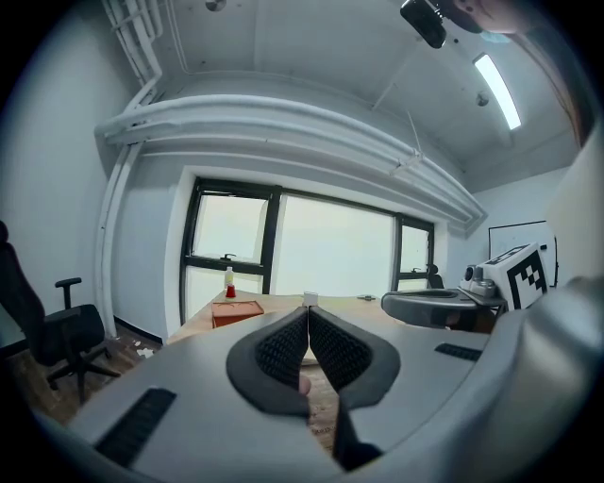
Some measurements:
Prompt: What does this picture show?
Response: It shows a fisheye view past a gripper's dark fingers towards a table in front of large windows in a pale-walled room.

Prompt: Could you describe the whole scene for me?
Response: This is a wide fisheye view of a room with pale walls, large dark-framed windows and thick white pipes running below the ceiling. A gripper with dark textured fingers fills the foreground, and beyond it is a light wooden table with a reddish-brown item and a small bottle-like object with a red lower part. An office chair stands on the left, and a white object with a black-and-white square marker is on the right.

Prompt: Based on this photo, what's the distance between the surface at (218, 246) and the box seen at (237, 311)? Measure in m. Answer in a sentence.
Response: The real-world distance between the surface at (218, 246) and the box seen at (237, 311) is approximately 1.01 meters.

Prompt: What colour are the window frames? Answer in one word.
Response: Black

